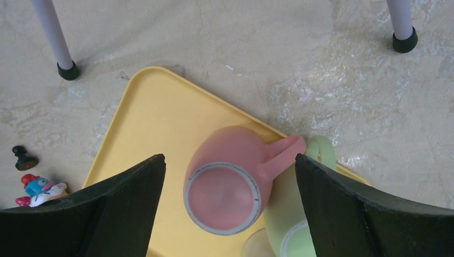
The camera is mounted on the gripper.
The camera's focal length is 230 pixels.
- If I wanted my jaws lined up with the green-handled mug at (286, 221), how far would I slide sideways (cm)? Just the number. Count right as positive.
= 4.4
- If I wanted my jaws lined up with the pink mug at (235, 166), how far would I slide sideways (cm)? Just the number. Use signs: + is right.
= 0.5
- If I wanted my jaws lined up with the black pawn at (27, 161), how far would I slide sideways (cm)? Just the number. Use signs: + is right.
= -25.3
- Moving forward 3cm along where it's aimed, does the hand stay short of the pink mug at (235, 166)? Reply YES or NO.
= NO.
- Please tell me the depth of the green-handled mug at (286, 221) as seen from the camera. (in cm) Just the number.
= 17.7
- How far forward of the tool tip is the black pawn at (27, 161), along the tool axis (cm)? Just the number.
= 8.8
